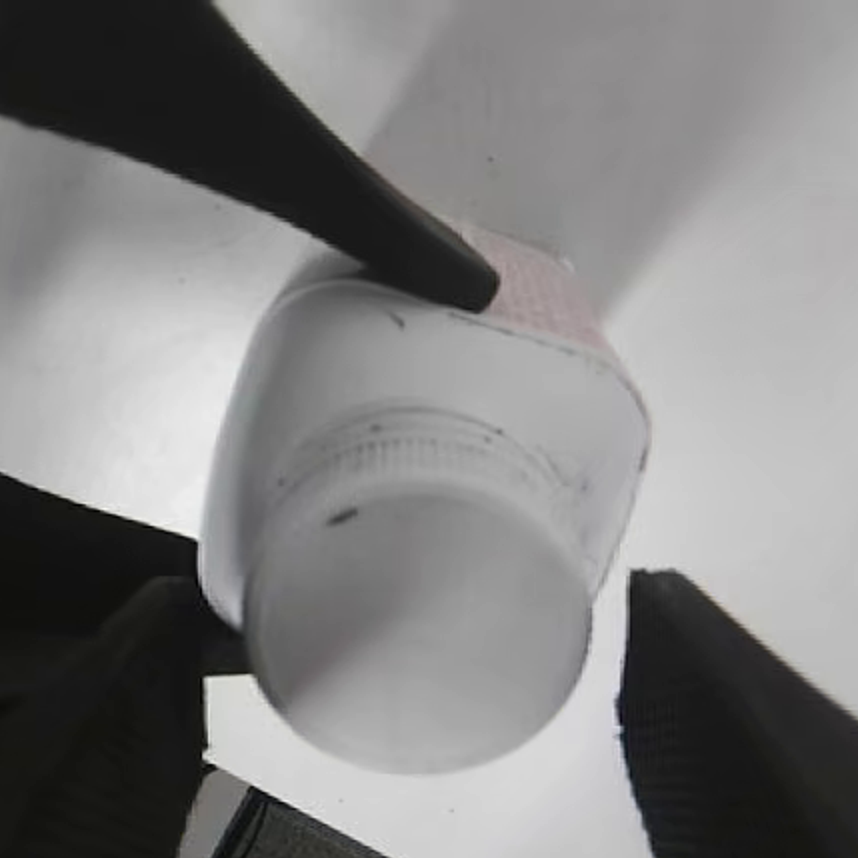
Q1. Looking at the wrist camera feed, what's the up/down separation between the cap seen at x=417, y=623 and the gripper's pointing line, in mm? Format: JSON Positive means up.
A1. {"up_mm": 12}

